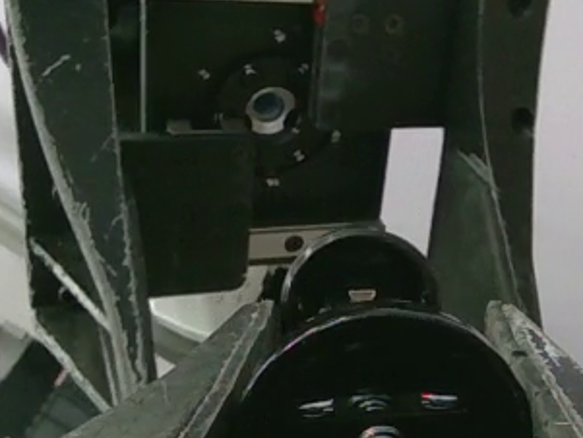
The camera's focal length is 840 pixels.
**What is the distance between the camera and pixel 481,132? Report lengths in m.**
0.221

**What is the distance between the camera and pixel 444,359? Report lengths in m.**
0.103

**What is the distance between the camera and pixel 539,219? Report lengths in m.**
0.781

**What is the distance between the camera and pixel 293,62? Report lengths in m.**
0.244

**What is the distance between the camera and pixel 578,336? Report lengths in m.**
0.826

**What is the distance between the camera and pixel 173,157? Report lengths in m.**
0.232

